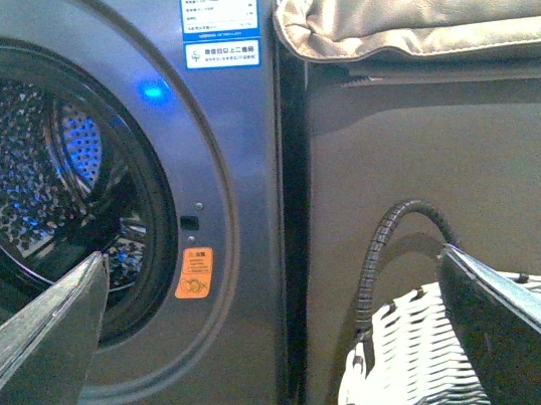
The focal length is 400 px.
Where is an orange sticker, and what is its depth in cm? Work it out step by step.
Position in the image: (194, 272)
Edges: (181, 271), (212, 275)
Span in pixels = sqrt((212 - 181)**2 + (275 - 271)**2) = 31 px
Actual span ~ 3.2 cm
Depth = focal length * actual span / span in pixels = 400 * 3.2 / 31 = 41.3 cm
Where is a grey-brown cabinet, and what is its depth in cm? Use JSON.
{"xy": [390, 153], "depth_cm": 33.8}
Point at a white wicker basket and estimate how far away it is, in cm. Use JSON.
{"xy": [411, 345], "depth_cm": 32.6}
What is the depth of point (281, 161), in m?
0.36
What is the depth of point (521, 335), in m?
0.07
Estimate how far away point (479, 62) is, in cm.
29.8
